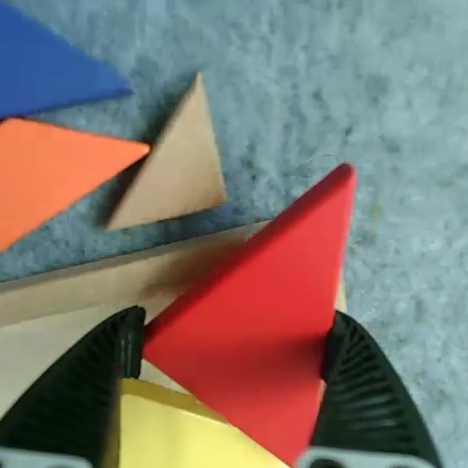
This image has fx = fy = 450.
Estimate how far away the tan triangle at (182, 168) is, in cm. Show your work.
Physical size ≈ 2.2 cm
Edges: (152, 150), (225, 193)
Apparent size = √((225 − 152)² + (193 − 150)²) = 85 px
Depth = focal length × physical size / apparent size = 450 × 2.2 / 85 = 11.6 cm
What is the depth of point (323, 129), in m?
0.127
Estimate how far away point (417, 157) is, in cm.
13.4
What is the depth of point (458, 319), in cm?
15.2
